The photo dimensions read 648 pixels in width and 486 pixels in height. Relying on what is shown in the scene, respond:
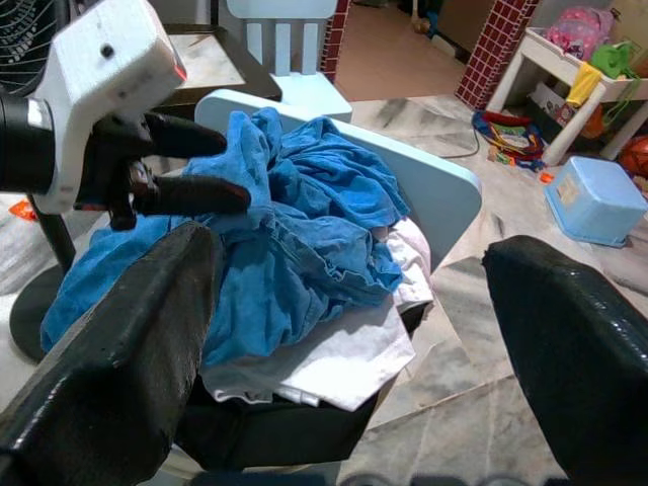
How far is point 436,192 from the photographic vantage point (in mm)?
496

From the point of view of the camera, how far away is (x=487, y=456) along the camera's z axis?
93.0 centimetres

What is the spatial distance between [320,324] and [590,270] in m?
0.277

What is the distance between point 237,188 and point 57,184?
0.115 meters

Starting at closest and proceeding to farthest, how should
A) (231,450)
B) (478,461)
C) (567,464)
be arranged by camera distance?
1. (567,464)
2. (231,450)
3. (478,461)

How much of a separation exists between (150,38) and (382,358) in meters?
0.268

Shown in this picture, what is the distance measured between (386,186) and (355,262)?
0.449 feet

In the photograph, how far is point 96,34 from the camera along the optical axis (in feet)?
0.597

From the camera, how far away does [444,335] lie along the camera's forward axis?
1.121m

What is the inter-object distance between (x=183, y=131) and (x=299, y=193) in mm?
104

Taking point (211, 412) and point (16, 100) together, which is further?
point (211, 412)

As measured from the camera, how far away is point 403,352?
0.340m

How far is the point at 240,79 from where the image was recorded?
97.1 cm

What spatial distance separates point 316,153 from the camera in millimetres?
427

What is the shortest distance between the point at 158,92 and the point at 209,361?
0.186 m

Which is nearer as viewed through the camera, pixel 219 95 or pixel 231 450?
pixel 231 450

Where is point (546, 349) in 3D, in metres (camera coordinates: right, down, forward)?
(0.042, 0.021, 0.078)

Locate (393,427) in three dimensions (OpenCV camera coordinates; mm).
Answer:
(158, 420, 928)

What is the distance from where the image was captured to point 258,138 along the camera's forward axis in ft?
1.149

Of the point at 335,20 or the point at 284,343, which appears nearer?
the point at 284,343

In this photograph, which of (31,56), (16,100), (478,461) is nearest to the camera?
(16,100)

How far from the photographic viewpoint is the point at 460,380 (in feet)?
3.422

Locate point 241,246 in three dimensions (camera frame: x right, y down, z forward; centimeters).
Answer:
(-6.2, 0.5, 31.4)
